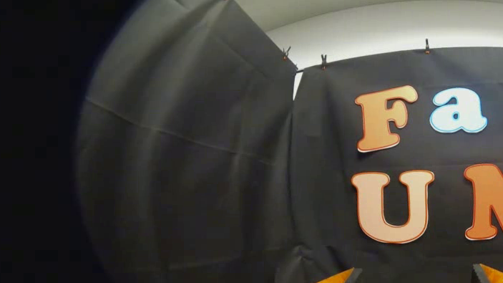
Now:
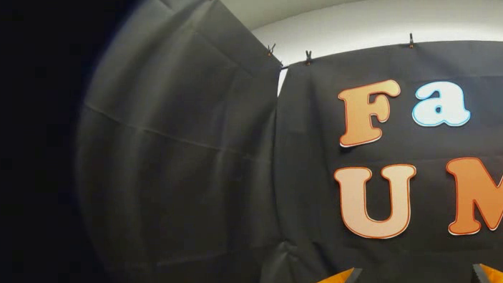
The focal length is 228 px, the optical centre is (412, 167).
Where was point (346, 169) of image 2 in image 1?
[364, 174]
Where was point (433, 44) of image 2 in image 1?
[450, 50]
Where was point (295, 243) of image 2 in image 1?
[310, 248]
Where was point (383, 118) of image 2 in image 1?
[400, 124]
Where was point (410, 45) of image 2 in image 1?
[426, 51]
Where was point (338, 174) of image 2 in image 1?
[356, 179]
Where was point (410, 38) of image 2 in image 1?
[426, 43]
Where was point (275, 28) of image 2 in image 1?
[289, 30]
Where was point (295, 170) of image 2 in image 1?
[311, 174]
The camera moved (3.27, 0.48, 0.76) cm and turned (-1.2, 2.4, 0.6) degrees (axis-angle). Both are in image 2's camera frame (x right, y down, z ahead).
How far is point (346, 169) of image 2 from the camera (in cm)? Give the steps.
Match in image 1: (364, 174)
Lens distortion: small
With the camera's turn undone = (364, 174) rotated by (1.2, -2.4, -0.6) degrees = (354, 170)
Parallax in x = 354 - 346 = 8 px, too small to triangulate
Estimated depth: about 89.2 cm
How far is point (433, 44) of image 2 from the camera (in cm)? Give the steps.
Match in image 1: (450, 50)
Lens distortion: too large to triangulate
Estimated depth: about 99.4 cm
